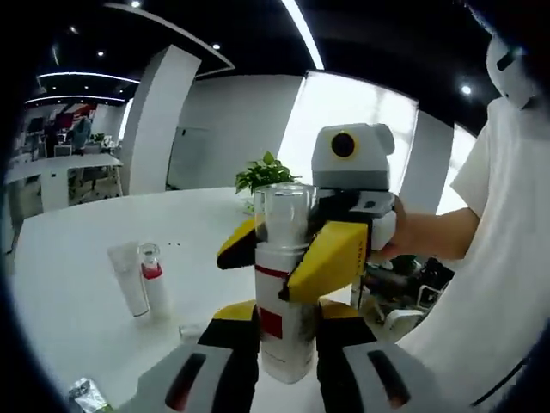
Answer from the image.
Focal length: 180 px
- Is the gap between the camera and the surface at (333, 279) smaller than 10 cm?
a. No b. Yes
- b
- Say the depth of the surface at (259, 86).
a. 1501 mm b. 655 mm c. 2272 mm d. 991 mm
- c
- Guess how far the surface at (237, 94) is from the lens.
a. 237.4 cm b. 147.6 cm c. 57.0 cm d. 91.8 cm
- a
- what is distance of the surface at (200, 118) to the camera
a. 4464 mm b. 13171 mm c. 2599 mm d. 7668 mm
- c
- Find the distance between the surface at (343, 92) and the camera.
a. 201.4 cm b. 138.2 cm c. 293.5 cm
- a
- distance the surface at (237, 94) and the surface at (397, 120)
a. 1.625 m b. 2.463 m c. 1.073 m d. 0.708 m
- b
